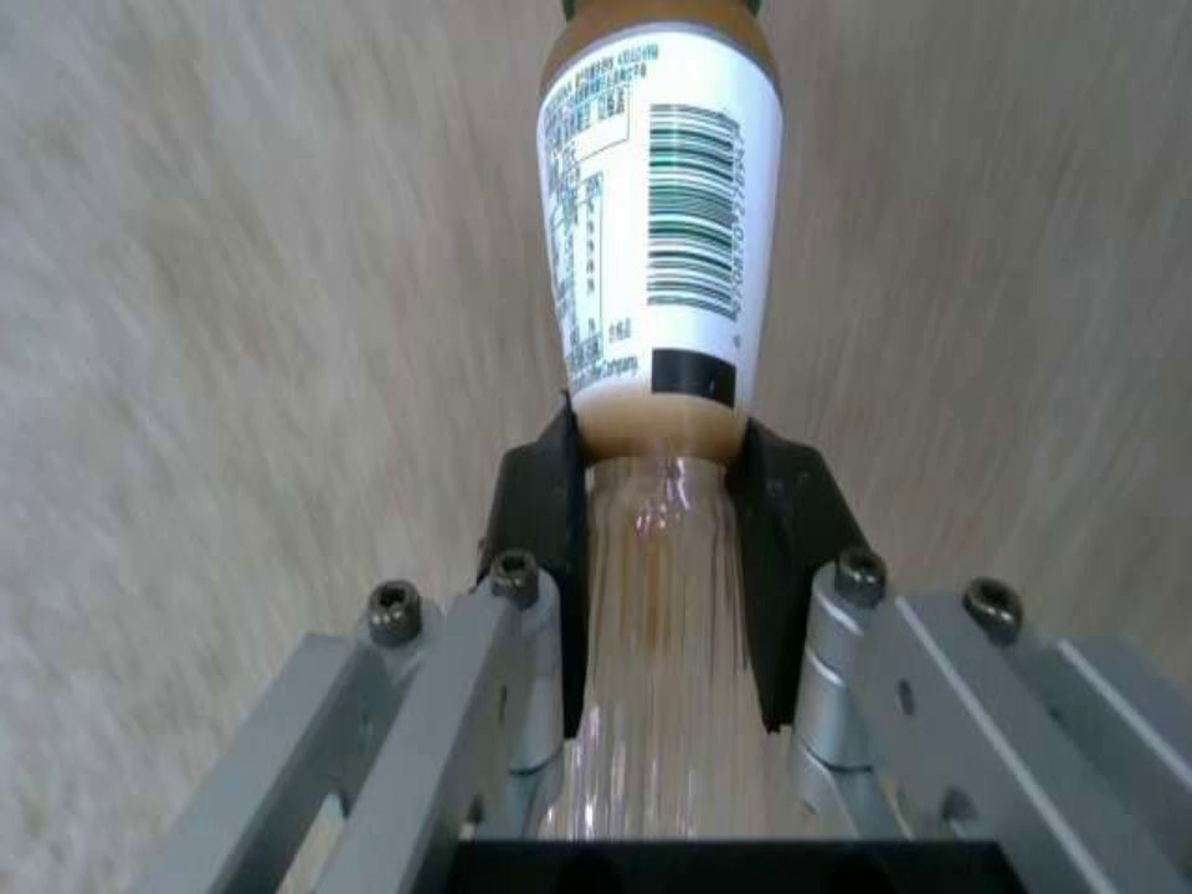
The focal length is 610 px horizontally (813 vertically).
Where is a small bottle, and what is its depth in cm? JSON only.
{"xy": [659, 113], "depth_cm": 10.9}
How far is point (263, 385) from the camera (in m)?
0.237
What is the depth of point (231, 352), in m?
0.243
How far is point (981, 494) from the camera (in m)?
0.196
